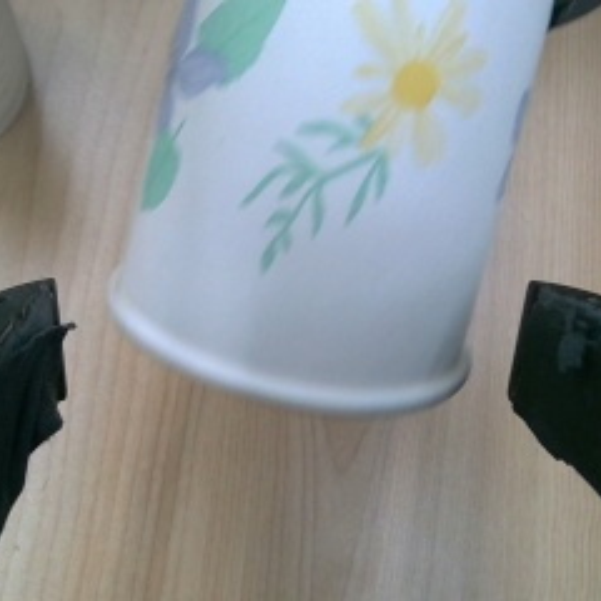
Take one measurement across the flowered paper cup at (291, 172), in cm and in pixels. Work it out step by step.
Real size: about 5.3 cm
Edges: (156, 140), (495, 220)
Apparent size = sqrt((495 - 156)^2 + (220 - 140)^2) = 348 px
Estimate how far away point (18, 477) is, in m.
0.079
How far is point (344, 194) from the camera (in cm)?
7.4
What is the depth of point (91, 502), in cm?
17.2
